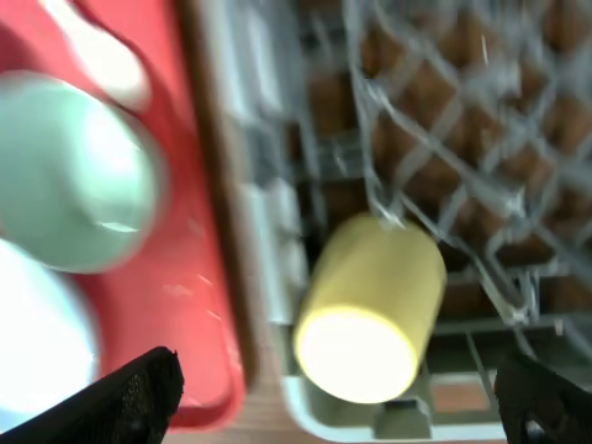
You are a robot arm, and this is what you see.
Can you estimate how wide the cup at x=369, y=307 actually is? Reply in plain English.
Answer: A grasp on the cup at x=369, y=307 requires a jaw opening of about 0.064 m.
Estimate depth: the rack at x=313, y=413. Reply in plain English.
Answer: The camera's distance to the rack at x=313, y=413 comes out to 0.203 m.
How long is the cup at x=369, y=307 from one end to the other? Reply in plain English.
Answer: Along its longest axis, the cup at x=369, y=307 measures 0.099 m.
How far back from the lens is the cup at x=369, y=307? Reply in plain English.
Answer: The scene depth at the cup at x=369, y=307 is 0.178 m.
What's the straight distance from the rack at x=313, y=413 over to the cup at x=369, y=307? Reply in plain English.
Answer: Measured in 3D, the distance from the rack at x=313, y=413 to the cup at x=369, y=307 is 0.070 m.
